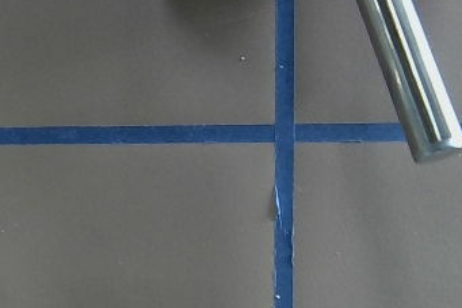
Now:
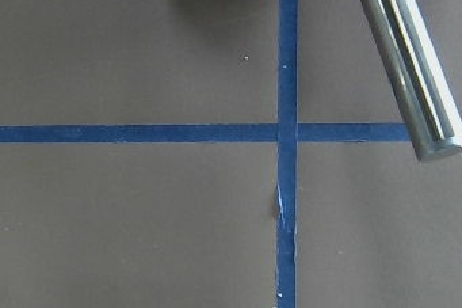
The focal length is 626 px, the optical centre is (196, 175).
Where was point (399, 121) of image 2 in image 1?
[396, 121]
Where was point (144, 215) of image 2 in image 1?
[141, 216]
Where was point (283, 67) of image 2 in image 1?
[280, 67]
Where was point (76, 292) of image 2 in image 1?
[73, 294]
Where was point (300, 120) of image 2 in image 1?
[297, 120]
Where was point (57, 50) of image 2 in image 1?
[53, 51]
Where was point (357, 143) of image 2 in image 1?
[354, 143]
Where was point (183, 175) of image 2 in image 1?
[180, 176]
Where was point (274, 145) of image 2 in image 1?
[271, 146]
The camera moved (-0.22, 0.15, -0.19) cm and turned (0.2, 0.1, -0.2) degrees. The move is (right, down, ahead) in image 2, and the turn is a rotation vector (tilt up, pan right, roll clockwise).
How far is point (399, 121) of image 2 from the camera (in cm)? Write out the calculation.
In image 1: (396, 121)
Lens distortion: small
Without the rotation = (396, 121) rotated by (-0.2, -0.1, 0.2) degrees = (395, 124)
Shift in x = 395 − 399 = -4 px, too small to triangulate
Depth ≈ 33.1 cm
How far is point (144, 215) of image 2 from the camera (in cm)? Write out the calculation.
In image 1: (141, 216)
Lens distortion: small
Without the rotation = (141, 216) rotated by (-0.2, -0.1, 0.2) degrees = (140, 218)
Shift in x = 140 − 144 = -4 px, too small to triangulate
Depth ≈ 34.6 cm
